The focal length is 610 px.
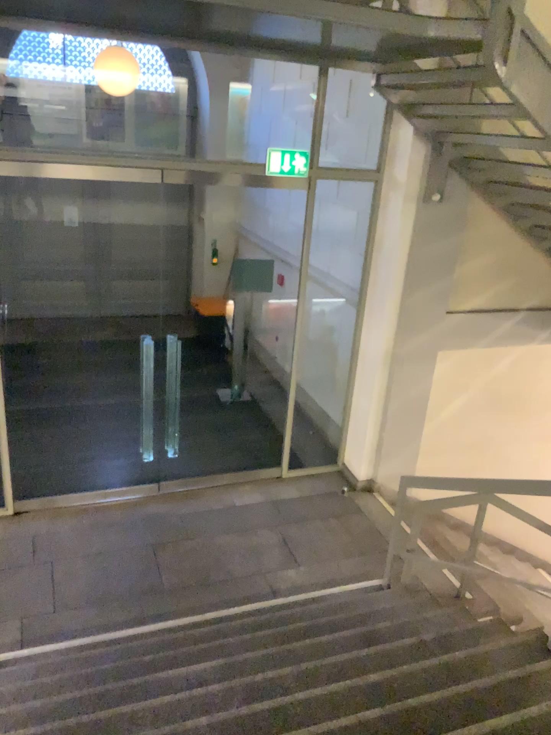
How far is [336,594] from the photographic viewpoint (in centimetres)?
425

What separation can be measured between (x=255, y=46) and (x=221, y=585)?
3780 mm

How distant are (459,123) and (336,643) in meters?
3.55

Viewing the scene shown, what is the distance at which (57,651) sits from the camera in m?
3.61

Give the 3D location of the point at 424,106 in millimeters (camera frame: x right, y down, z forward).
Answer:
(1074, -1808, 4391)

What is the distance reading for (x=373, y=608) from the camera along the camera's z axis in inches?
151

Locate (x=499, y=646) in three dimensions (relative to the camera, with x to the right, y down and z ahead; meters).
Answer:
(1.12, 1.43, 3.06)

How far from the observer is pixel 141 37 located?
3832 mm

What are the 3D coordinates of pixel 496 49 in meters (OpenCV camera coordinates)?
(1.16, -1.62, 3.21)

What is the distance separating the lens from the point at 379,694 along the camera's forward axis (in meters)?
2.62

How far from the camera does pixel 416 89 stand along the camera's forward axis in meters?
4.20

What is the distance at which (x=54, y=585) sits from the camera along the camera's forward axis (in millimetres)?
4477

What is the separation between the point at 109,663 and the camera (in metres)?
3.33

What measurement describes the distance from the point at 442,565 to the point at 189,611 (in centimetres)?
195

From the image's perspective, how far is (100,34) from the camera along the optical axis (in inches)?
149
